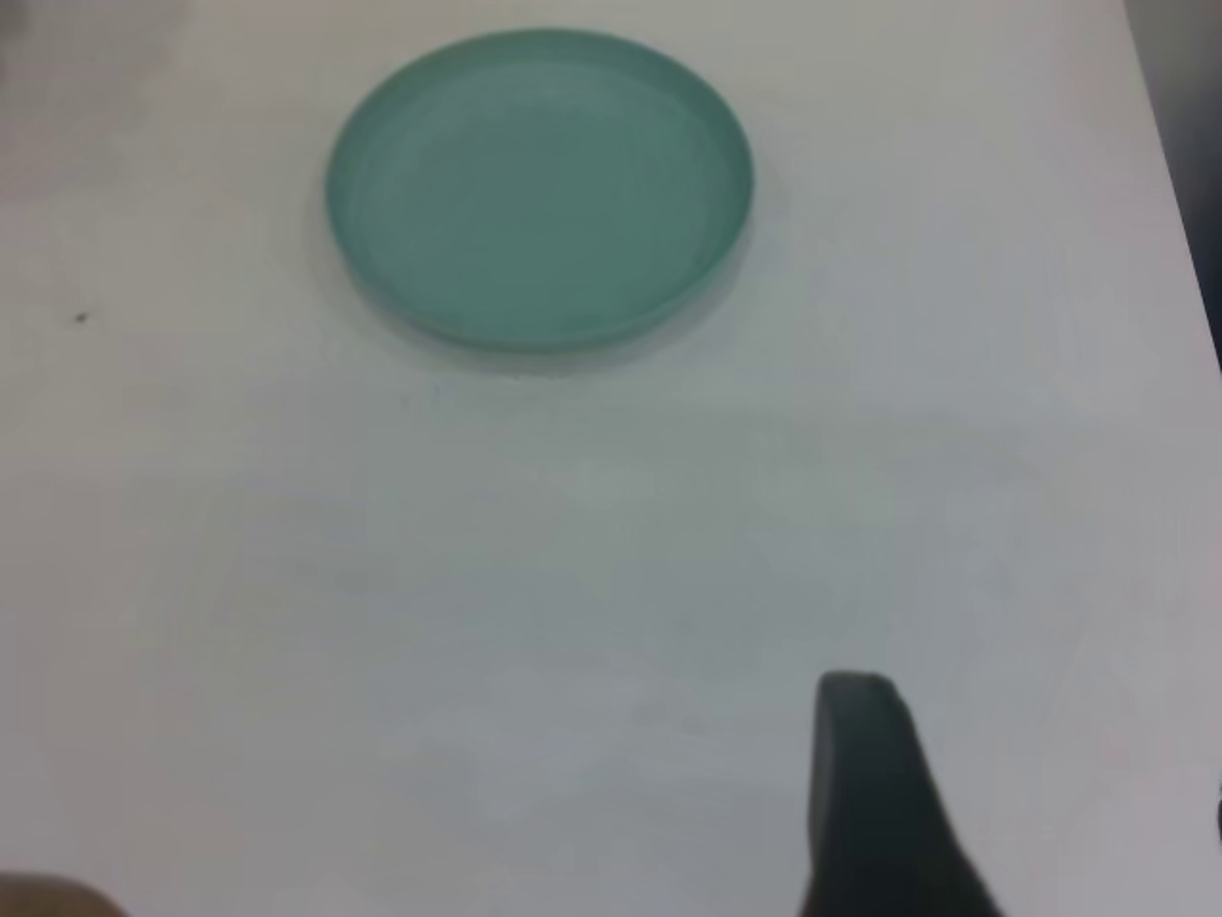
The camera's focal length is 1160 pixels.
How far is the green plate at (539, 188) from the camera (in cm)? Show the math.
Actual size ≈ 20.6 cm
Opposite edges: (325, 191), (753, 191)
Size in pixels = 753 − 325 = 428 px
Distance = focal length × actual size ÷ size in pixels = 1160 × 20.6 ÷ 428 = 55.8 cm
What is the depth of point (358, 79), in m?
0.619
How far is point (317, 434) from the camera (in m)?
0.507
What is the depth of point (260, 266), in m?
0.554
